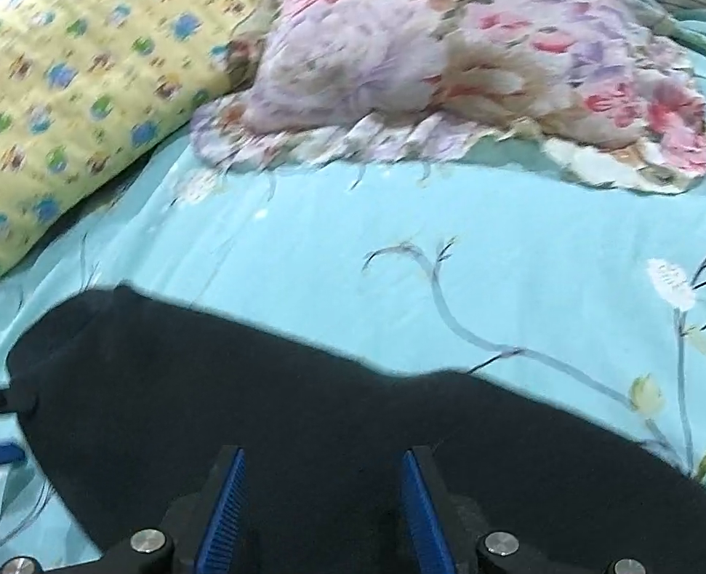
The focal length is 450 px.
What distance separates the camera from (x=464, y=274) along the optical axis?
0.791 feet

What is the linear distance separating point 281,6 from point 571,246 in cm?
41.2

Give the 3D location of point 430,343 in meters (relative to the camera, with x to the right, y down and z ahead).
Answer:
(0.039, 0.027, 0.219)

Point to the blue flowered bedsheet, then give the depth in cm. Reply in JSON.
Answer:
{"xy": [509, 241], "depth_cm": 24.6}

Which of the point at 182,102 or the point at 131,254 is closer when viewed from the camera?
the point at 131,254

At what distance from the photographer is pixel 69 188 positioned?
0.407 metres

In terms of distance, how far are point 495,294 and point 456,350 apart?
0.039m

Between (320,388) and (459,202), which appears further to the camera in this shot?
(459,202)

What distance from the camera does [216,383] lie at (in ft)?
0.646

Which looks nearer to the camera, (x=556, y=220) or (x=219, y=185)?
(x=556, y=220)

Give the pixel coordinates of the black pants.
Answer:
(400,460)

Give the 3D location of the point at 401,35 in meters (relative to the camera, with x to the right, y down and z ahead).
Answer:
(0.042, -0.205, 0.321)

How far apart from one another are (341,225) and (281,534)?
8.31 inches

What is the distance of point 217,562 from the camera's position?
0.075 meters

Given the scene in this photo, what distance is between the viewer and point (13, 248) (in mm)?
385

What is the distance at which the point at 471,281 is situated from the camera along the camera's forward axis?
0.236 m

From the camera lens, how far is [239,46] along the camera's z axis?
44.9 centimetres

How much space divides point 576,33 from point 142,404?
1.217 ft

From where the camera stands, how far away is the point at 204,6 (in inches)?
17.09
